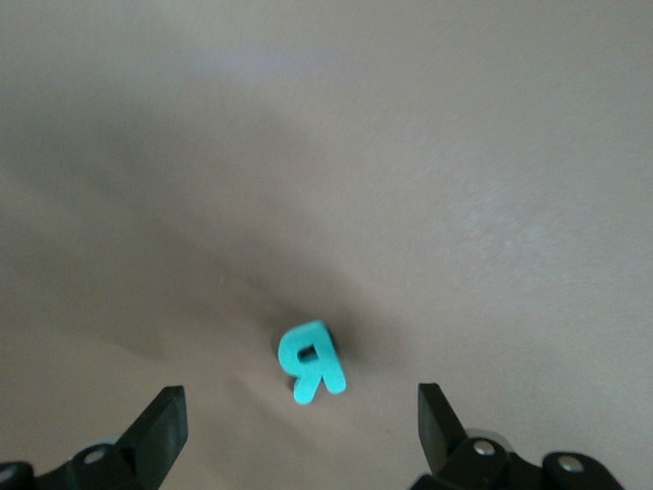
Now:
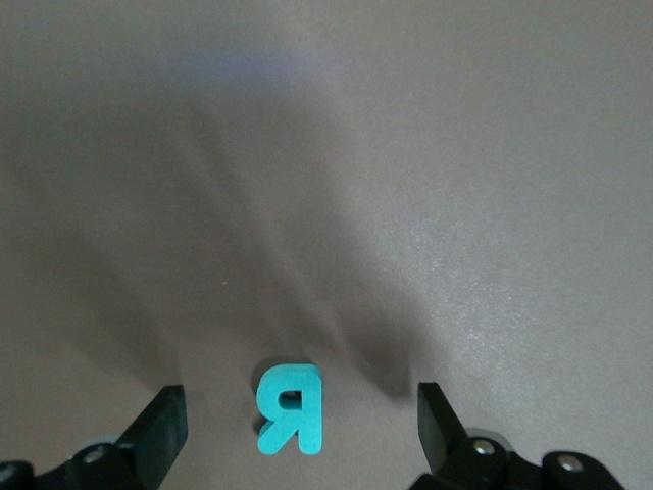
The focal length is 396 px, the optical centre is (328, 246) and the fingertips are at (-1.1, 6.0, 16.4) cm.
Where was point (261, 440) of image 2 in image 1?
[296, 393]
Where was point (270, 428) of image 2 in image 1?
[300, 382]
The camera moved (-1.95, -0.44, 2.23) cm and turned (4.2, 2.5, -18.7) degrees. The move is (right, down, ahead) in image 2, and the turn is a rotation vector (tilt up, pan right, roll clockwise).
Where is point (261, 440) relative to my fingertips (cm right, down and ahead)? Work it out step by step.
Match in image 1: (296, 393)
Lens distortion: small
Without the rotation = (296, 393) rotated by (-4.2, -2.5, 18.7) degrees = (226, 406)
Shift in x = 226 - 261 = -35 px
Pixels from centre = 226 - 328 = -102 px
Depth = (focal length × move right - pixels from centre × move ahead) / shift = (396 × (-1.95) - (-102) × 2.23) / (-35) = (-772.2 - (-227.46)) / (-35) = -544.74 / (-35) = 15.6 cm
Right of the camera = (x - centre x) × depth / focal length = (261 - 328) × 15.6 / 396 = -2.6 cm
Down from the camera = (y - centre y) × depth / focal length = (440 - 246) × 15.6 / 396 = 7.6 cm
From the fingertips = (right, down, depth) - fingertips = (-2.6, 7.6, 15.6) - (-1.1, 6.0, 16.4) = (-1.5, 1.6, -0.8) cm
Is that point where the fingertips would close? maybe
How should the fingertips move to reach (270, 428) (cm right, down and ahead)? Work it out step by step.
Match in image 1: (300, 382)
Lens distortion: small
Without the rotation = (300, 382) rotated by (-4.2, -2.5, 18.7) degrees = (233, 396)
Shift in x = 233 - 270 = -37 px
Pixels from centre = 233 - 328 = -95 px
Depth = (focal length × move right - pixels from centre × move ahead) / shift = (396 × (-1.95) - (-95) × 2.23) / (-37) = (-772.2 - (-211.85)) / (-37) = -560.35 / (-37) = 15.1 cm
Right of the camera = (x - centre x) × depth / focal length = (270 - 328) × 15.1 / 396 = -2.2 cm
Down from the camera = (y - centre y) × depth / focal length = (428 - 246) × 15.1 / 396 = 6.9 cm
From the fingertips = (right, down, depth) - fingertips = (-2.2, 6.9, 15.1) - (-1.1, 6.0, 16.4) = (-1.1, 0.9, -1.3) cm
Is that point where the fingertips would close? yes
